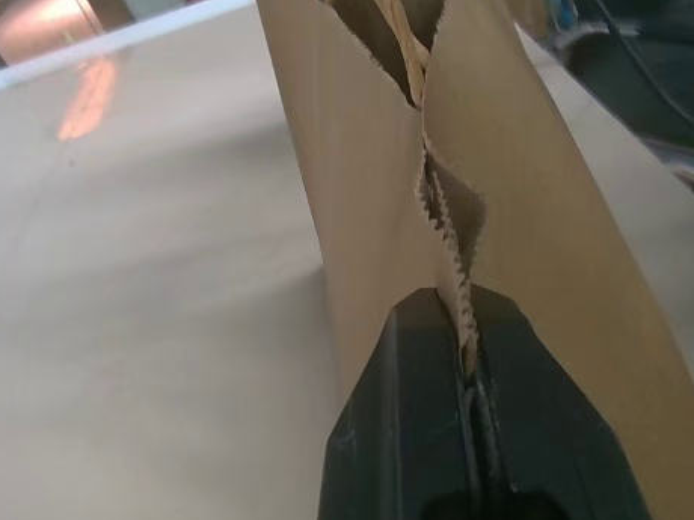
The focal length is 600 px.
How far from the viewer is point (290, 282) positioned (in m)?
0.265

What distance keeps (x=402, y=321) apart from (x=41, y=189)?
43.8 cm

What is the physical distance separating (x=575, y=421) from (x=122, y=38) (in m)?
0.744

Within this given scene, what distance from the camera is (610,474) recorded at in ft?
0.190

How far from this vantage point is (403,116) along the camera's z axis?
0.297 feet

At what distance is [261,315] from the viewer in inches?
10.05

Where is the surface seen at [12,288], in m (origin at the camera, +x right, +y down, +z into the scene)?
(-0.186, 0.016, 0.350)

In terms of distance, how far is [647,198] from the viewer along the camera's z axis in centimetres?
23.3

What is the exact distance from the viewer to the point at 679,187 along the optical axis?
0.781ft

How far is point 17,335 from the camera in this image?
0.311 metres

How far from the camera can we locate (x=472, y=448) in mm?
61

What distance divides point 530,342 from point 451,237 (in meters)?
0.017

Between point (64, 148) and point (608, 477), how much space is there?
518 millimetres

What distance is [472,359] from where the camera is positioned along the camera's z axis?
0.228ft

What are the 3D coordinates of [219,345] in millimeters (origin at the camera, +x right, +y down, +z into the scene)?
(-52, 35, 250)

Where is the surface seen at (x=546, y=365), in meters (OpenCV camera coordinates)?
(0.023, 0.012, 0.067)
